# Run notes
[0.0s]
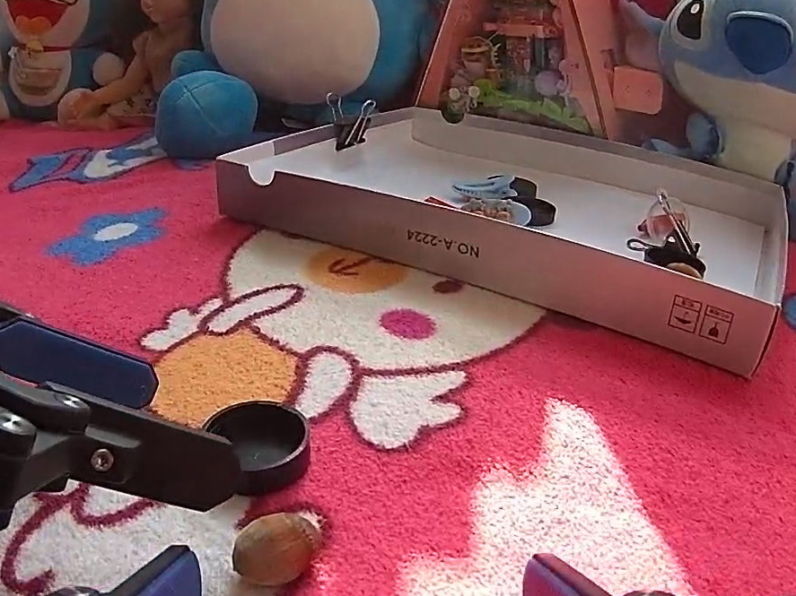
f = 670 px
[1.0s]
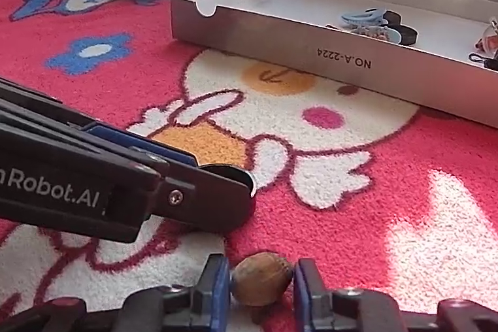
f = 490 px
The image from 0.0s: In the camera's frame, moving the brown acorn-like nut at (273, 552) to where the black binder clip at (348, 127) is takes 0.9 centimeters to the right, 22.5 centimeters up and 27.7 centimeters forward.
